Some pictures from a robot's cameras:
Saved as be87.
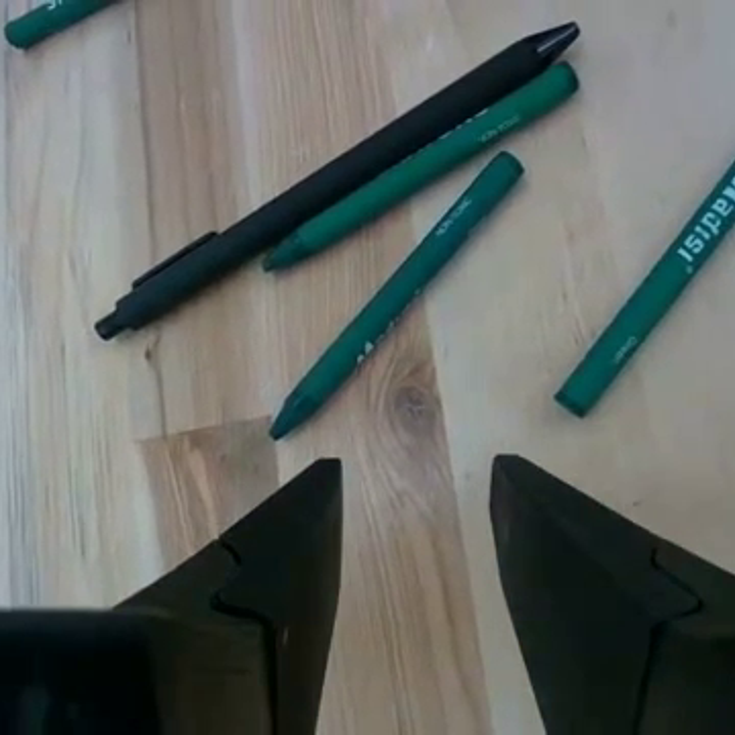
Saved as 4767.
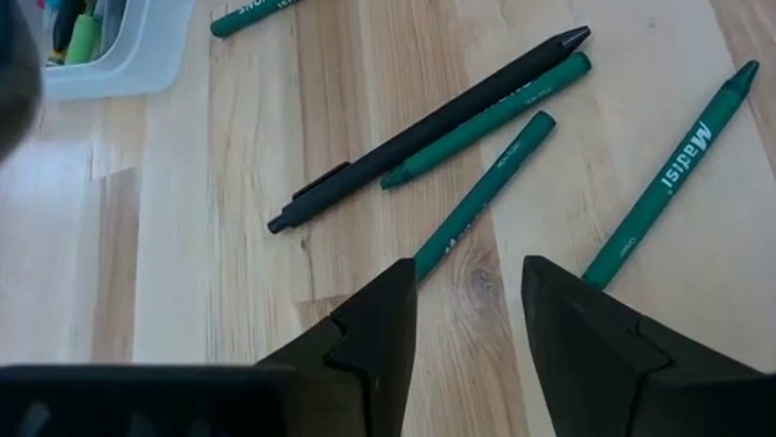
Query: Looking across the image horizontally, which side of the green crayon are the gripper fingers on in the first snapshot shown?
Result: left
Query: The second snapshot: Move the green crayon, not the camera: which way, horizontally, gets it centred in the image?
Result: left
